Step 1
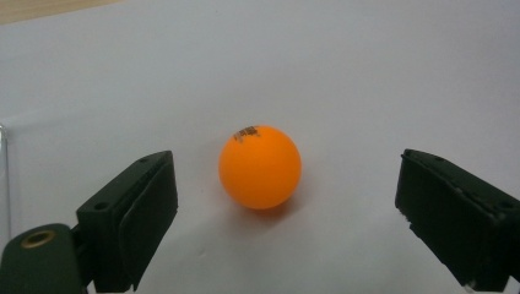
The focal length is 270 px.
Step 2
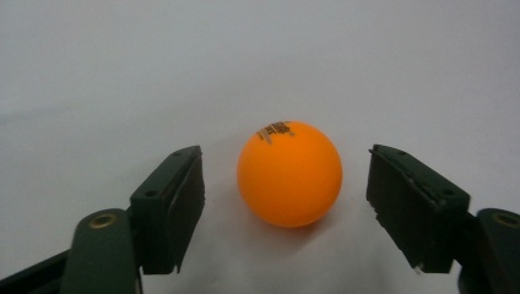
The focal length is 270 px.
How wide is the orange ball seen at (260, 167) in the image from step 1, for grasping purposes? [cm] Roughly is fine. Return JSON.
{"answer_cm": 4}

